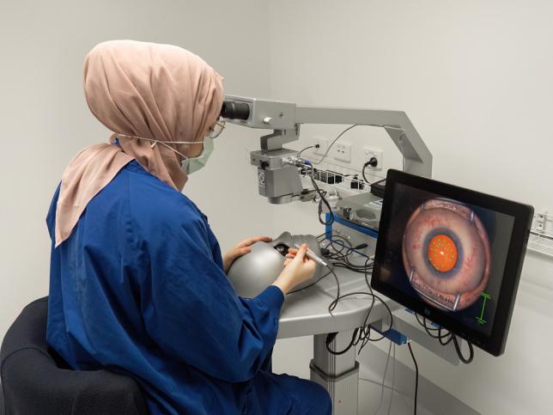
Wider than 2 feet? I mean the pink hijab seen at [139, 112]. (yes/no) no
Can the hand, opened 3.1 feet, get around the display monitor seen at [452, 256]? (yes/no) yes
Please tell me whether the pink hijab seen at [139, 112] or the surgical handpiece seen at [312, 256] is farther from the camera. the surgical handpiece
